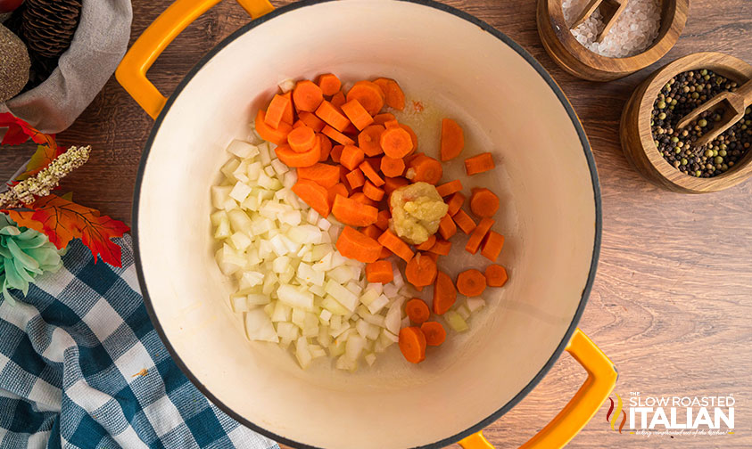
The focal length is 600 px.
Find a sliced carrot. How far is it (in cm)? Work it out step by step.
Pixel: (353, 212)
Endpoints: (332, 205), (376, 219)
Span in the image = sqrt((376 - 332)^2 + (219 - 205)^2) = 46 px
Physical span ≈ 3.0 cm
Distance from the camera = focal length * physical span / span in the image = 600 * 3.0 / 46 = 39.1 cm
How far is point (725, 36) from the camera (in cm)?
40.6
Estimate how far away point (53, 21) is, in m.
0.344
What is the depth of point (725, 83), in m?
0.387
